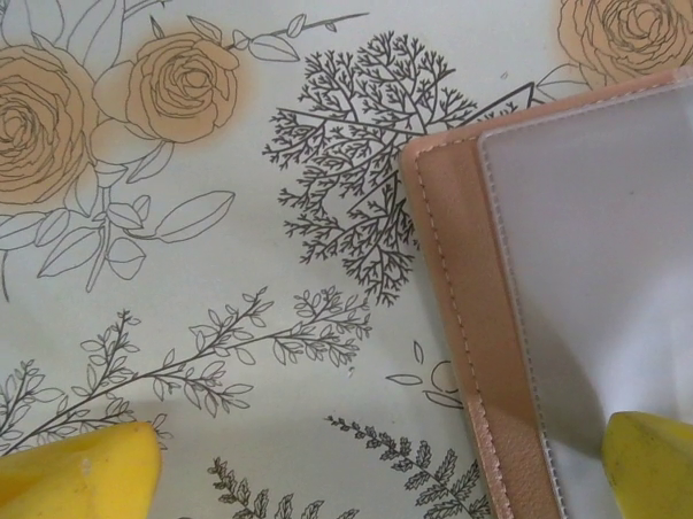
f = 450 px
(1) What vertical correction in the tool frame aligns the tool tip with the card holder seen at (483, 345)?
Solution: Up 18 mm.
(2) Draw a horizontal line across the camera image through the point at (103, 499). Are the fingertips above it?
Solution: Yes.
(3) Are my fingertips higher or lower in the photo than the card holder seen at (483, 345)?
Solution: Lower.
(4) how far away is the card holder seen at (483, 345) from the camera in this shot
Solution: 94 mm.
